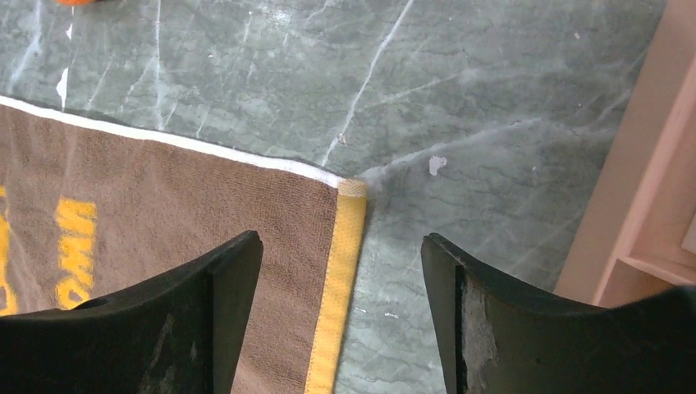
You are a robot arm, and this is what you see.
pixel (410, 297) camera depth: 0.181 m.
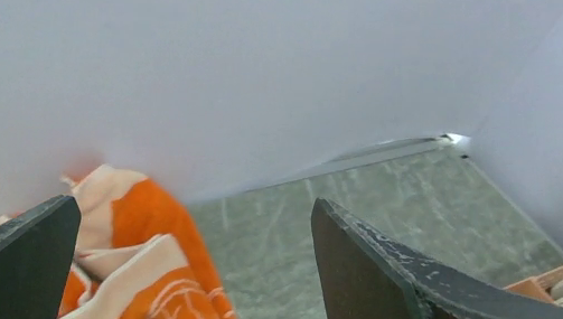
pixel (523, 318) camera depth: 0.066 m.
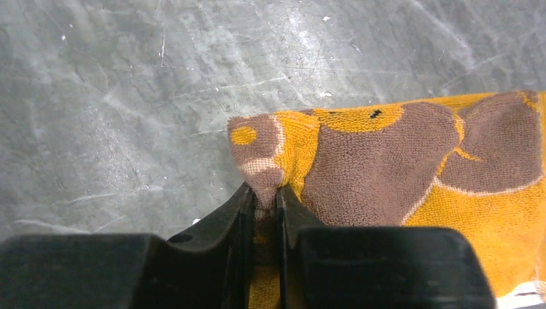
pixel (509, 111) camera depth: 0.156 m.
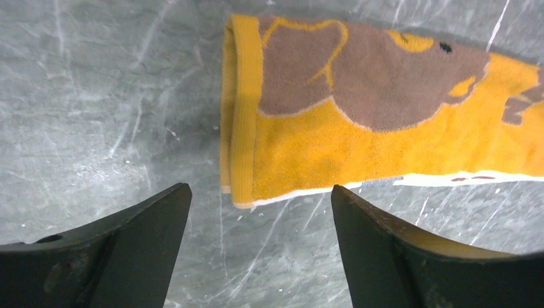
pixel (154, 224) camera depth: 0.103 m.
